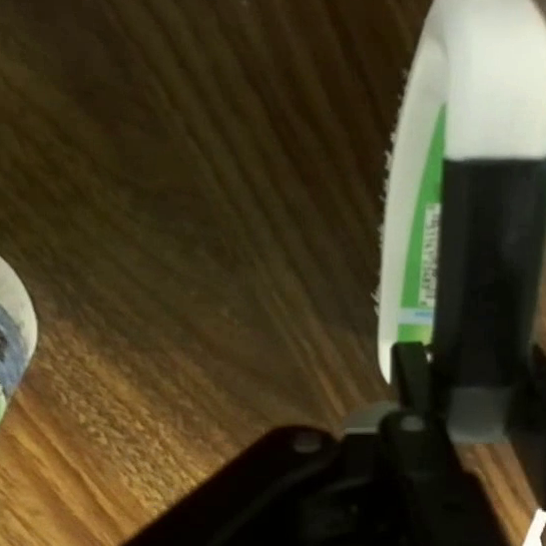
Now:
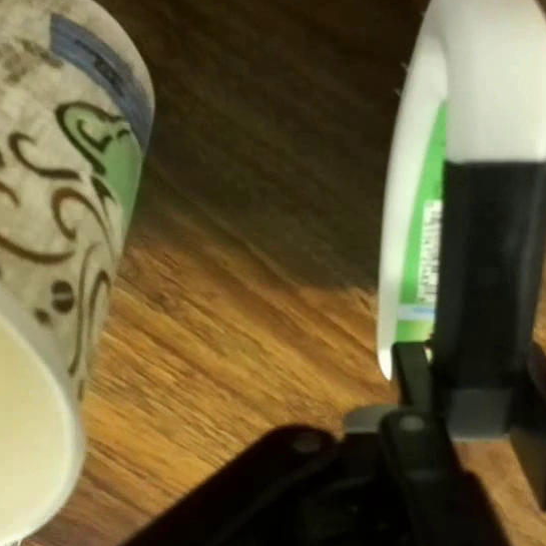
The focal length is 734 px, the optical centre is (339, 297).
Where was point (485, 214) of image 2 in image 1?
moved
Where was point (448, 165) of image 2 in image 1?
moved
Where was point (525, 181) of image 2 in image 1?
moved
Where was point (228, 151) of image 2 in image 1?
[90, 400]
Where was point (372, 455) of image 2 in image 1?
on the gripper
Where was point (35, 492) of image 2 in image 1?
out of view
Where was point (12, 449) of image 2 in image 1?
out of view
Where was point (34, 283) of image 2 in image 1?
out of view
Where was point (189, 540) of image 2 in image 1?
on the gripper
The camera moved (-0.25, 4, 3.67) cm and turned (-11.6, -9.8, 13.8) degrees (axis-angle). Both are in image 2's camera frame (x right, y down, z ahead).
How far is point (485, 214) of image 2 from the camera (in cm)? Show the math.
Match in image 1: it moved, so can't triangulate
Depth by eye ≈ 12.9 cm
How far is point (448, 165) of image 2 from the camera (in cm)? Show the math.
Match in image 1: it moved, so can't triangulate
Depth by eye ≈ 12.8 cm
